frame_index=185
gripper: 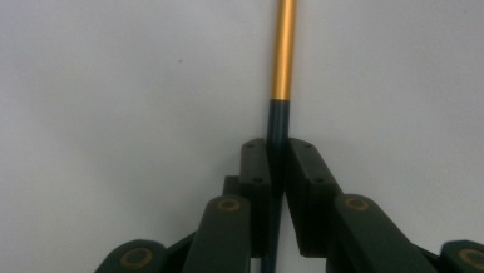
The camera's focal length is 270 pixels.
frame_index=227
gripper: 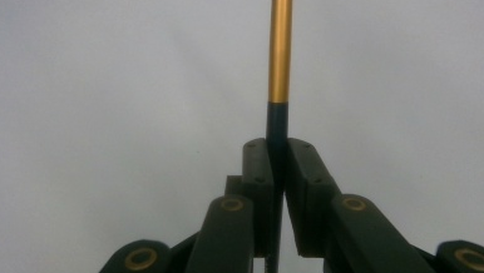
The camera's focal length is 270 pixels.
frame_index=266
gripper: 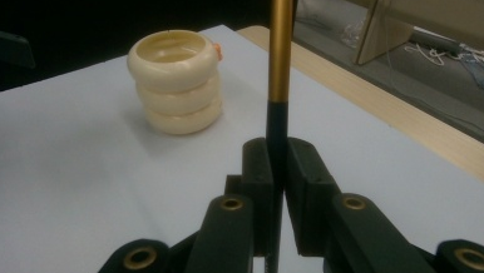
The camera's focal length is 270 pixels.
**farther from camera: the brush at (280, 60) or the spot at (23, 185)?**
The spot at (23, 185).

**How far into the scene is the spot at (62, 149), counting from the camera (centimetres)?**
33.1 centimeters.

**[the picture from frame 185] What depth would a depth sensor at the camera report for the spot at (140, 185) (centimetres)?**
11.6 centimeters.

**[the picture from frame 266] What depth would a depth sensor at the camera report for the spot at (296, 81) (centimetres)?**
43.4 centimeters.

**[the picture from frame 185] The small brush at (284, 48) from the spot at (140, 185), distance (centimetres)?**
8.1 centimeters.

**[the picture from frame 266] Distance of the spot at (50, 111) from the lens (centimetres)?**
37.8 centimeters.

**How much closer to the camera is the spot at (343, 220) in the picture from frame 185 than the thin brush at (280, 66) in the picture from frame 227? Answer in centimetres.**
2.2 centimeters.

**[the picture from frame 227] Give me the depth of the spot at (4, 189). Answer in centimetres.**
18.0 centimeters.

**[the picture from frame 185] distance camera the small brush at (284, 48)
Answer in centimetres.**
9.9 centimeters.

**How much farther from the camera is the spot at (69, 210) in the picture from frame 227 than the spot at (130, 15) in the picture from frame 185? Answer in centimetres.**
7.3 centimeters.

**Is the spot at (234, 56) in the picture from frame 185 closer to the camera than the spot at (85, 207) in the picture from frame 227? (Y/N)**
Y.

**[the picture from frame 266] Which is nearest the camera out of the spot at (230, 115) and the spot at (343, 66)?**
The spot at (230, 115).

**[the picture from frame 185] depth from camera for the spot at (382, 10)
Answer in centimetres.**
9.8 centimeters.

